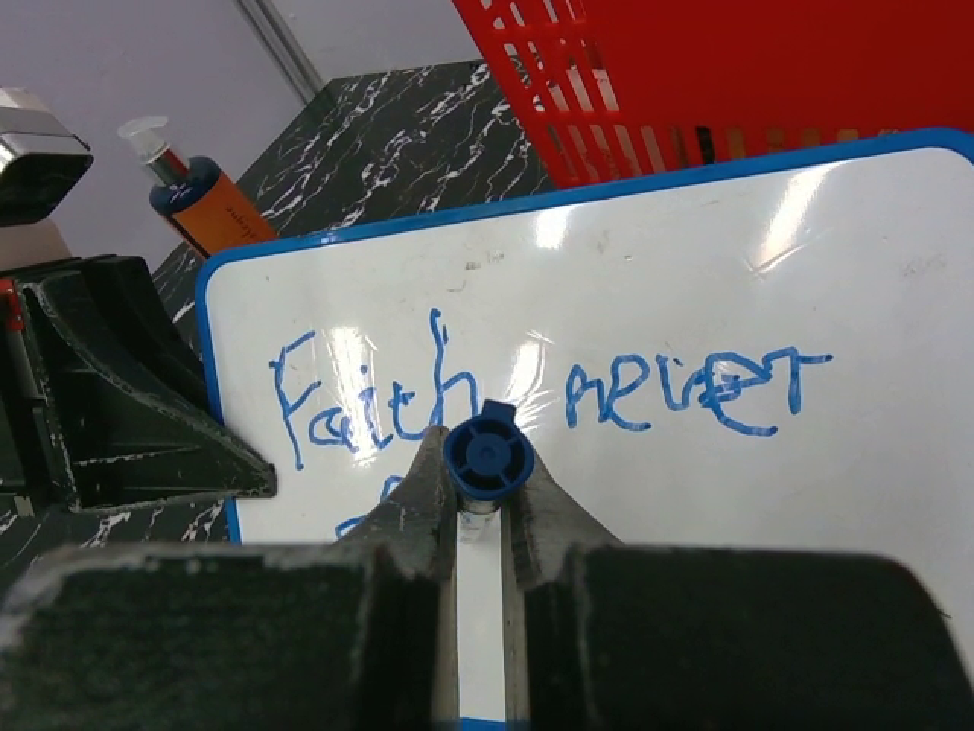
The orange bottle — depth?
41.8 cm
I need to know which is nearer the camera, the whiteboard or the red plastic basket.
the whiteboard
